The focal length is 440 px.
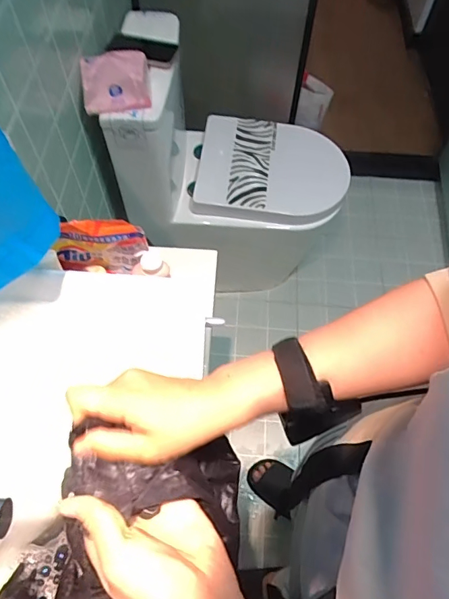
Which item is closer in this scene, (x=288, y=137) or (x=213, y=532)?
(x=213, y=532)

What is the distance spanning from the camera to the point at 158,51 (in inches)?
44.30

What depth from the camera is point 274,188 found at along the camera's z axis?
145.6 centimetres

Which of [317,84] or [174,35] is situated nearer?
[174,35]

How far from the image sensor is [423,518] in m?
0.212

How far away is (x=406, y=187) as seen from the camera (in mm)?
1838

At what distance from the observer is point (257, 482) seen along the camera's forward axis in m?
1.223

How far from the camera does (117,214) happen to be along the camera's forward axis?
3.891 feet

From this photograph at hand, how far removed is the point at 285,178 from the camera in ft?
4.700

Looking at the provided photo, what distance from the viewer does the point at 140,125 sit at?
92.6 cm

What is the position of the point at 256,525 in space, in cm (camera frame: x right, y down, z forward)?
(8.8, 62.1, 122.2)

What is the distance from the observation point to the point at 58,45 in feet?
2.754

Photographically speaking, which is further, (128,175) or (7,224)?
(128,175)

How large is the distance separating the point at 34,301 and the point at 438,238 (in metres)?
1.607

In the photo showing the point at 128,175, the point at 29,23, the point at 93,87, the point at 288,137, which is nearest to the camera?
the point at 29,23

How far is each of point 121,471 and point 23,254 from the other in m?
0.248

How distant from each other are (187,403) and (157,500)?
0.071m

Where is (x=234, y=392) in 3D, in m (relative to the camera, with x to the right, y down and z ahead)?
(0.008, 0.073, 0.347)

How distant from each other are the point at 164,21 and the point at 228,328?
890 mm

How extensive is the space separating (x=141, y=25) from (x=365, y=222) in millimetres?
1038

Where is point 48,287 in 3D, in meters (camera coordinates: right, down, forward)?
(-0.218, -0.015, 0.550)

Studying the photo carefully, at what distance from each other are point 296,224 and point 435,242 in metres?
0.807

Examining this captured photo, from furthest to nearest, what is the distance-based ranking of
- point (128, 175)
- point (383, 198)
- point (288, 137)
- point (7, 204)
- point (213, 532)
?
1. point (383, 198)
2. point (288, 137)
3. point (128, 175)
4. point (7, 204)
5. point (213, 532)
